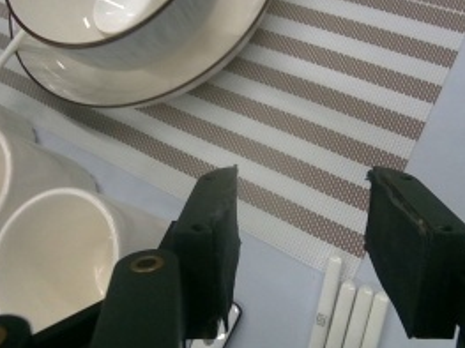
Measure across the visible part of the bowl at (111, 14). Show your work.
Physical span ≈ 9.7 cm
Edge pixels: (13, 14), (207, 14)
Span in the image = 207 - 13 = 194 px
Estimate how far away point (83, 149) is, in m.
0.247
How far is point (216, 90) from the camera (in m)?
0.236
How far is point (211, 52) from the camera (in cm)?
23.5
